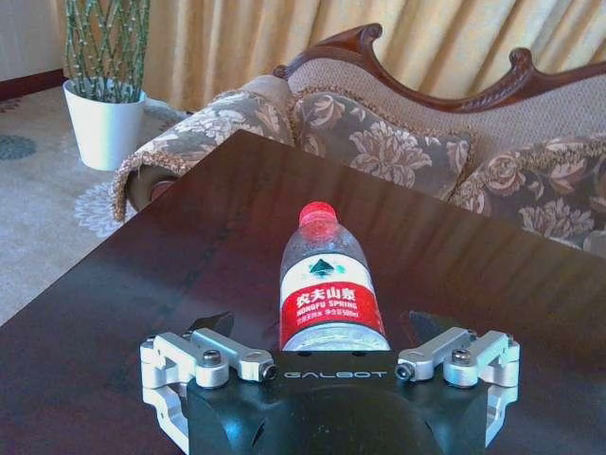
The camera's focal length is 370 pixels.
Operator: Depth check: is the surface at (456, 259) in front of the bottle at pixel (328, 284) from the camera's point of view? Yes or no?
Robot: no
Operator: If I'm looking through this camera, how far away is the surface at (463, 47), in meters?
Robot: 1.86m
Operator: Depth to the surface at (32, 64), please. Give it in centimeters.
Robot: 212cm
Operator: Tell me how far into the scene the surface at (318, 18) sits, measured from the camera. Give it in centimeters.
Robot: 192cm
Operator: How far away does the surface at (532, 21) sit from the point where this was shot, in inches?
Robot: 67in
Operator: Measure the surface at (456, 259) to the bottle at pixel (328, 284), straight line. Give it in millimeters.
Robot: 221mm
